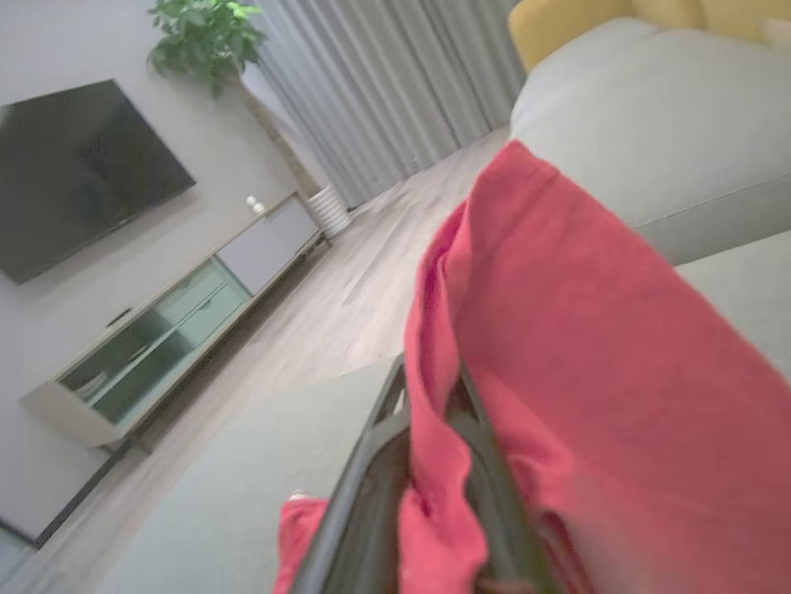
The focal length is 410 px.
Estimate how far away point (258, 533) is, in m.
0.331
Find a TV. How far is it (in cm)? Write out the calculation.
Pixel: (37, 174)
Opposite edges: (5, 105), (85, 246)
Size in the image = √((85 - 5)² + (246 - 105)²) = 162 px
Real size ≈ 75.2 cm
Distance from the camera = focal length × real size / size in the image = 410 × 75.2 / 162 = 190.3 cm
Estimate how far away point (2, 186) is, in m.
1.752
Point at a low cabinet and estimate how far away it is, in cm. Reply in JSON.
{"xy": [168, 346], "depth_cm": 200.7}
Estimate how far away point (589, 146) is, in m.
0.659
